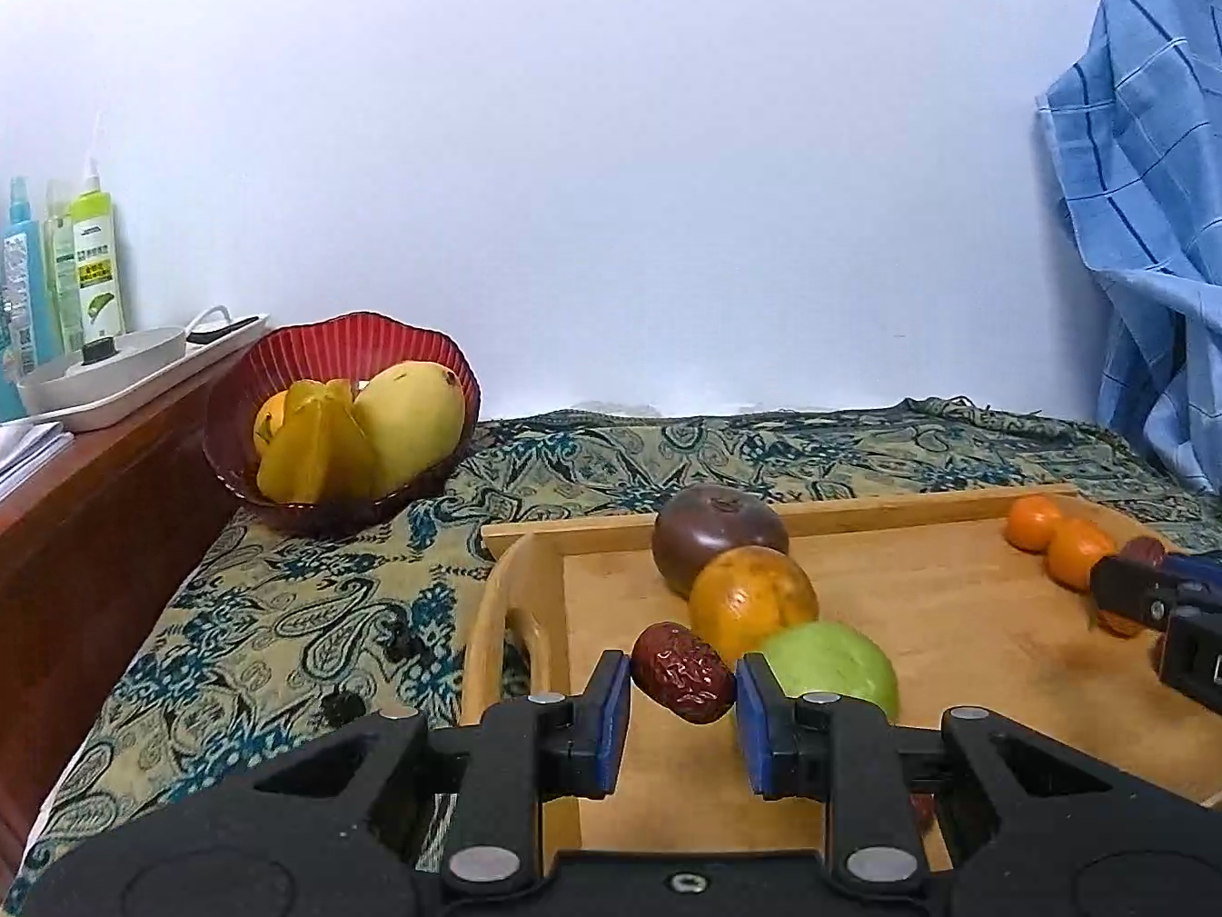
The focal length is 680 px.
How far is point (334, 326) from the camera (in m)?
0.518
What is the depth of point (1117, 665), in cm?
27.8
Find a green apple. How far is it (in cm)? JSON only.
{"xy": [837, 668], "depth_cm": 21.1}
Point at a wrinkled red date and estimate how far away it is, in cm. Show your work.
Pixel: (682, 686)
Endpoints: (658, 703), (706, 644)
Span in the image = sqrt((706 - 658)**2 + (703 - 644)**2) = 76 px
Real span ~ 1.8 cm
Depth = focal length * real span / span in the image = 680 * 1.8 / 76 = 16.1 cm
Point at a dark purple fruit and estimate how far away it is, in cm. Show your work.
Pixel: (719, 532)
Endpoints: (653, 557), (769, 506)
Span in the image = sqrt((769 - 653)**2 + (557 - 506)**2) = 127 px
Real span ~ 6.1 cm
Depth = focal length * real span / span in the image = 680 * 6.1 / 127 = 32.7 cm
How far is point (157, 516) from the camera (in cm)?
38.5
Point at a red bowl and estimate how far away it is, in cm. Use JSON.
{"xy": [337, 359], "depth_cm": 52.5}
